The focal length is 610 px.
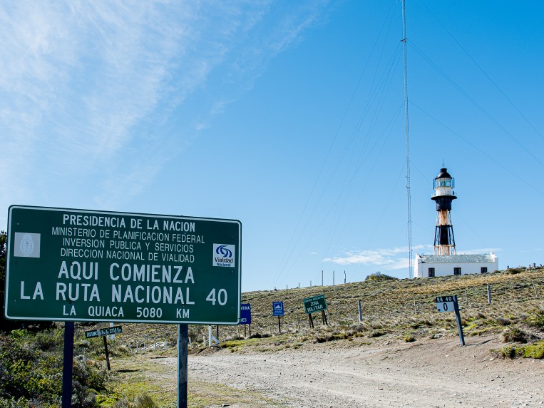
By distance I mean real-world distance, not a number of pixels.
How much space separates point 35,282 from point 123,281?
44.0 inches

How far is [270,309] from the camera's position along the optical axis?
172 ft

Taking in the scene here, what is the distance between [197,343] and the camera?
3285 centimetres

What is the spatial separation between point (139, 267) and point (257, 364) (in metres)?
12.9

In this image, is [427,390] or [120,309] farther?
[427,390]

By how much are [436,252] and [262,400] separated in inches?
2680

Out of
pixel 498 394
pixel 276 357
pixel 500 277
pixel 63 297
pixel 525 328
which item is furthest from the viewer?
pixel 500 277

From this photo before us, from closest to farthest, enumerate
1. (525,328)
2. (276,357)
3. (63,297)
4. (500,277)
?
1. (63,297)
2. (525,328)
3. (276,357)
4. (500,277)

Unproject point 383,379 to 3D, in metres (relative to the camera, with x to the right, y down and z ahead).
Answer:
(2.71, 4.27, 14.99)

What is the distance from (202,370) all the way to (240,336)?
15.5 m

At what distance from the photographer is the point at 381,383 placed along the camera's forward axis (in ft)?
46.7

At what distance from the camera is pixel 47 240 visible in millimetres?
7684

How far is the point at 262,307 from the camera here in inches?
2181

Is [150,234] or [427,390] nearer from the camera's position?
[150,234]

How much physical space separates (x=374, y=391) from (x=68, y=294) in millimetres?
7631

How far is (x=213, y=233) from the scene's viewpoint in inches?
328

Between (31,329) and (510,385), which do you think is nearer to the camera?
(510,385)

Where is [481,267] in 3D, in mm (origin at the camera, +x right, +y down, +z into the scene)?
(22811, 6978, 68610)

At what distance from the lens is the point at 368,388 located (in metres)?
13.5

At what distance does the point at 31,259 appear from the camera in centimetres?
757

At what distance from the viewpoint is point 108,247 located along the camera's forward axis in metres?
7.91

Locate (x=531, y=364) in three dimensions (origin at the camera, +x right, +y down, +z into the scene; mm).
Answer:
(5777, 3612, 14045)

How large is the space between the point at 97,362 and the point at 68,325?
14132 millimetres
